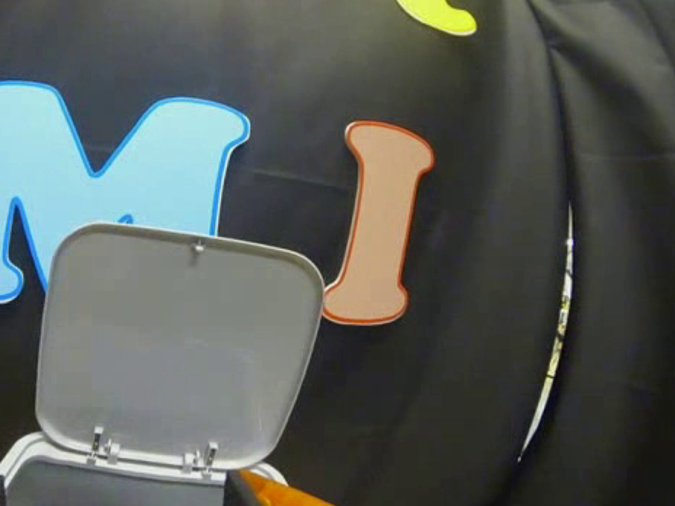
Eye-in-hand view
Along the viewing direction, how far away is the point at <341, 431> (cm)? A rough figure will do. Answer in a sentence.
The range from the camera to the point at <341, 431> is 61 cm.
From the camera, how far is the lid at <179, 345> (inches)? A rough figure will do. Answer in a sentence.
The lid at <179, 345> lies at roughly 11 in from the camera.
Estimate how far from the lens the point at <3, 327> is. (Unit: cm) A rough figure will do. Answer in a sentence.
From the lens, the point at <3, 327> is about 39 cm away.
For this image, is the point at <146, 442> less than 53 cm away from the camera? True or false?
True
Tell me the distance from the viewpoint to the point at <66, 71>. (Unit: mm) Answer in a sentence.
In this image, the depth of the point at <66, 71> is roughly 421 mm.
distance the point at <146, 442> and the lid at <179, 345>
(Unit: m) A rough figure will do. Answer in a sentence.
The vector from the point at <146, 442> to the lid at <179, 345> has a length of 0.09 m.
